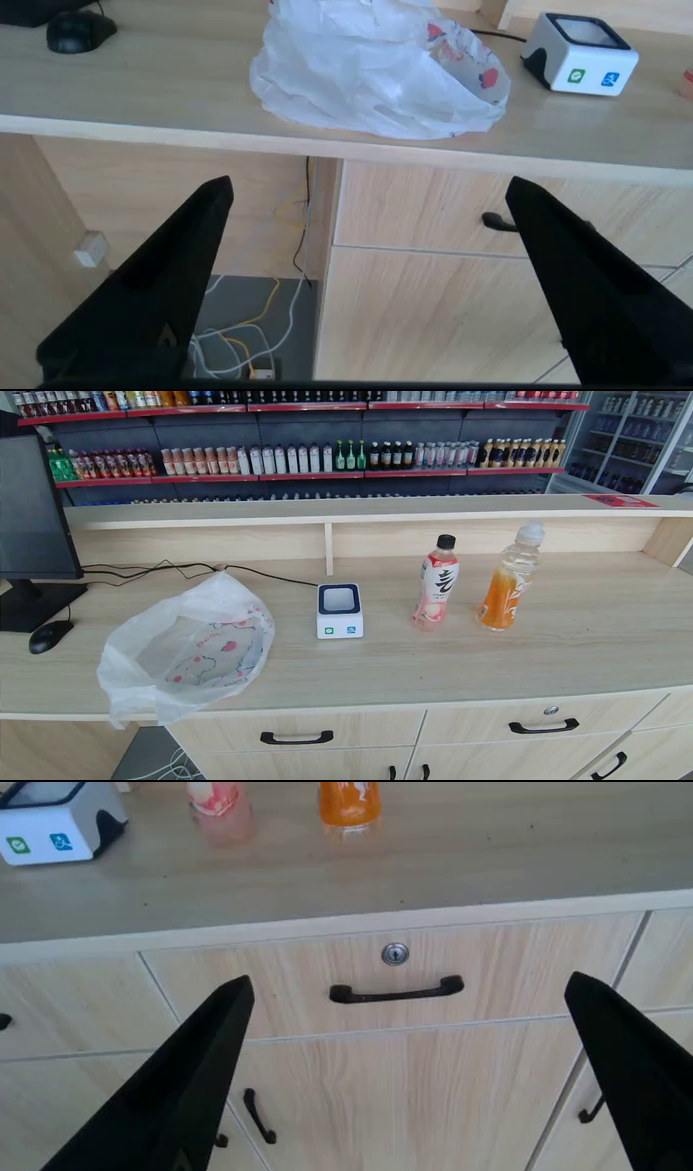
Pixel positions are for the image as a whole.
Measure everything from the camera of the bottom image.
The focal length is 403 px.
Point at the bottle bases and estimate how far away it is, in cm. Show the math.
Pixel: (350, 802)
Edge pixels: (319, 806), (381, 806)
Span in pixels = 381 - 319 = 62 px
Physical span ≈ 6.5 cm
Distance = focal length · physical span / span in pixels = 403 · 6.5 / 62 = 42.2 cm
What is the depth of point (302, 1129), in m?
0.576
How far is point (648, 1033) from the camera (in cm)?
9.4
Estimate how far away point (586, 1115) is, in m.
0.578
